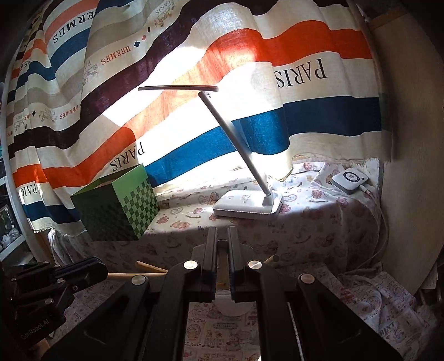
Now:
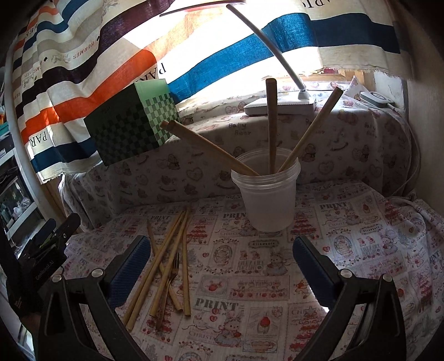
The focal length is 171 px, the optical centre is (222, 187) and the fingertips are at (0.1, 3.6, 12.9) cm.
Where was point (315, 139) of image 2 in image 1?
[277, 237]
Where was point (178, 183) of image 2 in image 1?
[157, 264]
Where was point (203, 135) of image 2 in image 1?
[176, 234]
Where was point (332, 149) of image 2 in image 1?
[294, 242]
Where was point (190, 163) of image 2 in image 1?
[166, 252]
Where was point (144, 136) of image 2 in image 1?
[124, 229]
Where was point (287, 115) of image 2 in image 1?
[251, 219]
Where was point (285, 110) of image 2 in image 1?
[249, 216]
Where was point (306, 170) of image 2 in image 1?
[269, 259]
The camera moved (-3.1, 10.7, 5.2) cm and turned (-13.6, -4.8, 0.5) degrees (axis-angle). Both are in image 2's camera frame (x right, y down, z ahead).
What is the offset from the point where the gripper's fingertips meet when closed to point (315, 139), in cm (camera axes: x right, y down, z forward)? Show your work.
Same point in image 1: (277, 237)
Lens distortion: too large to triangulate
Estimated depth: about 26.1 cm
Right of the camera: about 16.5 cm
Down from the camera: about -8.6 cm
Offset = (right, down, depth) - fingertips = (16.5, -8.6, 26.1) - (0.1, 3.6, 12.9) = (16.4, -12.2, 13.2) cm
Is that point where the fingertips would close? no
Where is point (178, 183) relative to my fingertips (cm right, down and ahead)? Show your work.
Same point in image 1: (157, 264)
Lens distortion: too large to triangulate
Estimated depth: about 36.4 cm
Right of the camera: about -9.6 cm
Down from the camera: about -0.9 cm
Offset = (right, down, depth) - fingertips = (-9.6, -0.9, 36.4) - (0.1, 3.6, 12.9) = (-9.7, -4.5, 23.5) cm
Is that point where the fingertips would close? no
